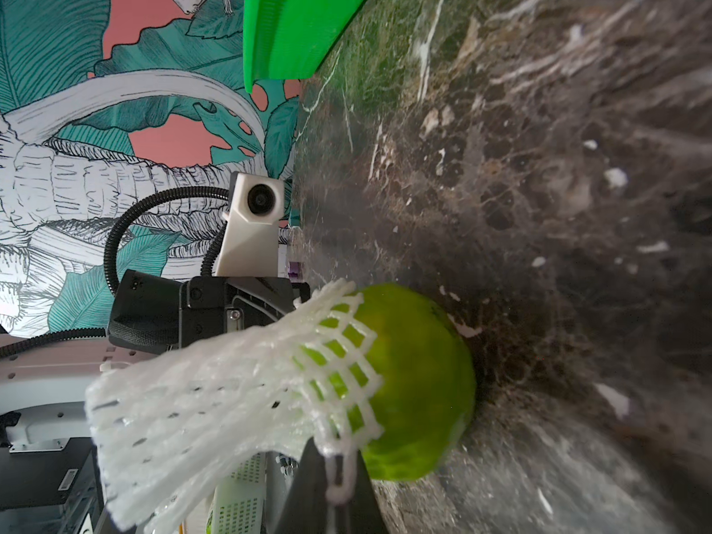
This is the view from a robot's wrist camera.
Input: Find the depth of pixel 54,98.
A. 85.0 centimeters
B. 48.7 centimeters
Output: B
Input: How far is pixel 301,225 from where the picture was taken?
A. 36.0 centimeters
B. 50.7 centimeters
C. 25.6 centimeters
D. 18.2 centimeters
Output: B
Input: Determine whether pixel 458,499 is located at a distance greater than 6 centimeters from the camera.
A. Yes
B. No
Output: A
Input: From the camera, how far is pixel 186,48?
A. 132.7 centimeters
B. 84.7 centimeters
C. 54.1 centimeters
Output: C
